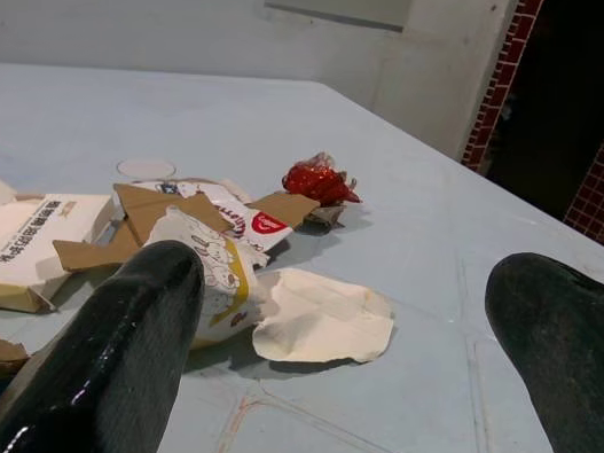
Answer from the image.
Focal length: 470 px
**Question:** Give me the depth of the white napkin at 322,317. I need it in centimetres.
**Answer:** ~25.1 centimetres

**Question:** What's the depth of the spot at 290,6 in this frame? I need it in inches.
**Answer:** ~32.2 inches

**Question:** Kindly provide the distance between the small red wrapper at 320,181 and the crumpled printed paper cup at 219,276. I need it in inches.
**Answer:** ~6.6 inches

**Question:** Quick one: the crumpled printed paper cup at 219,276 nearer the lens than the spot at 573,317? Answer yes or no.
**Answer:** no

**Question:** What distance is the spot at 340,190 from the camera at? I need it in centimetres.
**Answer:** ~35.7 centimetres

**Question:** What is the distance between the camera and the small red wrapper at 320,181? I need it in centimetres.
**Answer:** ~35.6 centimetres

